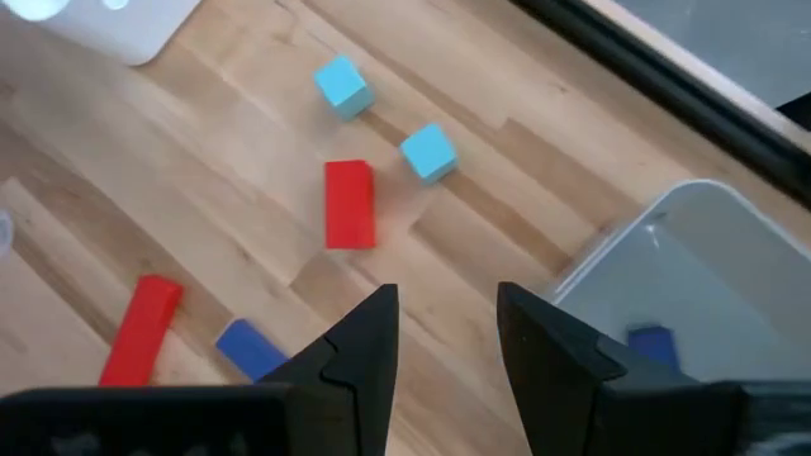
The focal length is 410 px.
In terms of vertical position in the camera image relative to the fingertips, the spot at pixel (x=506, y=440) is further down.
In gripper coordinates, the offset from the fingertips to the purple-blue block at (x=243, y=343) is 137 mm left, 130 mm down and 157 mm forward.
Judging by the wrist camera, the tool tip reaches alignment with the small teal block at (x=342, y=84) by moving up.
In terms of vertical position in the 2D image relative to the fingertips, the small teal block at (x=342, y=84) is further up.
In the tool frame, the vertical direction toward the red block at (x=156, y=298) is down.
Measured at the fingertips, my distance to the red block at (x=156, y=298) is 289 mm.
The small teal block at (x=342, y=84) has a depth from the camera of 290 mm.
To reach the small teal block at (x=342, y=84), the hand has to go left.
